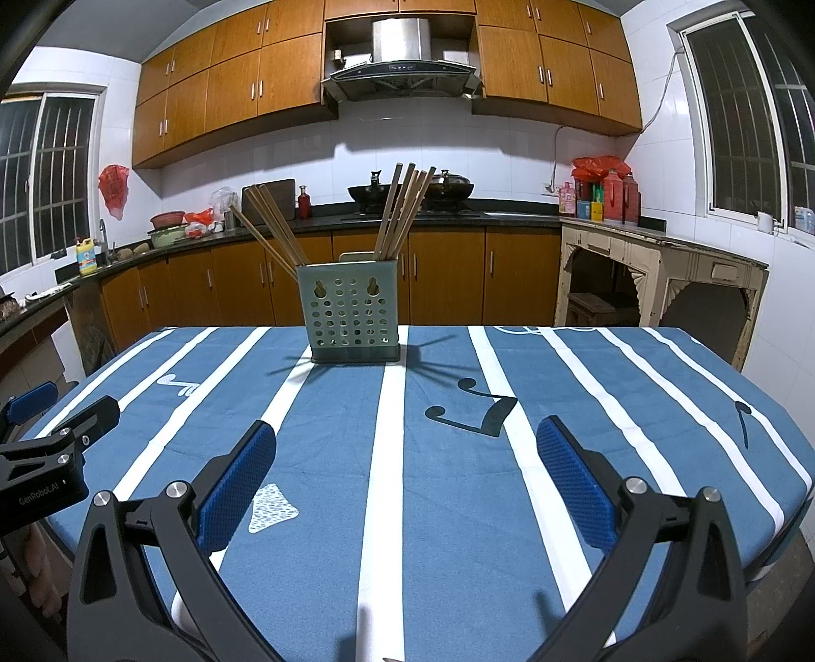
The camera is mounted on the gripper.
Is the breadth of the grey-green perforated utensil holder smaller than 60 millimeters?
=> No.
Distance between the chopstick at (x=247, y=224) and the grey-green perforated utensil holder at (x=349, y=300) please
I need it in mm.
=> Somewhere around 171 millimeters.
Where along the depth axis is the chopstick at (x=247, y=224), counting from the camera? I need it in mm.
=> Looks like 351 millimeters.
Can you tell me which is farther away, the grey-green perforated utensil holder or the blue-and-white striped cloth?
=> It would be the grey-green perforated utensil holder.
